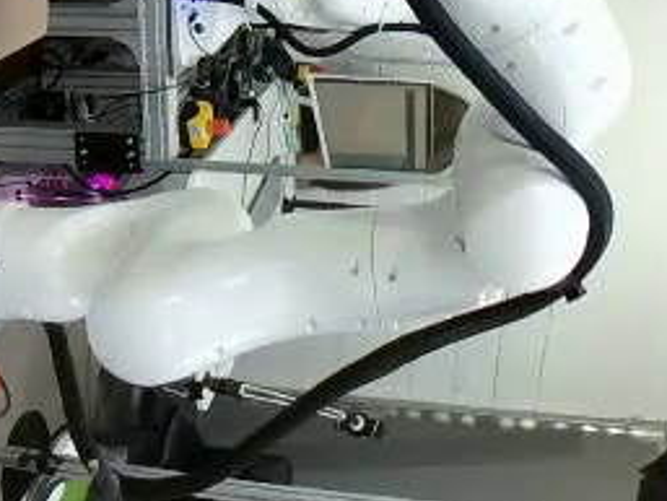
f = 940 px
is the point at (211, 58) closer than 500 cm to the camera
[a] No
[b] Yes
[b] Yes

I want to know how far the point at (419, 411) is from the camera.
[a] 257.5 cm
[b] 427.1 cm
[b] 427.1 cm

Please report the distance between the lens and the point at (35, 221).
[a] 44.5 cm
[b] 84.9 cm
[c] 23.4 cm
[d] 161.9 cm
[b] 84.9 cm

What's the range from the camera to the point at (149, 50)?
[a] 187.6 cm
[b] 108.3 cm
[a] 187.6 cm

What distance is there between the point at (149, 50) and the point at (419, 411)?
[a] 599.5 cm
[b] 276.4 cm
[b] 276.4 cm

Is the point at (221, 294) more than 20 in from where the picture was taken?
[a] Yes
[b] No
[a] Yes

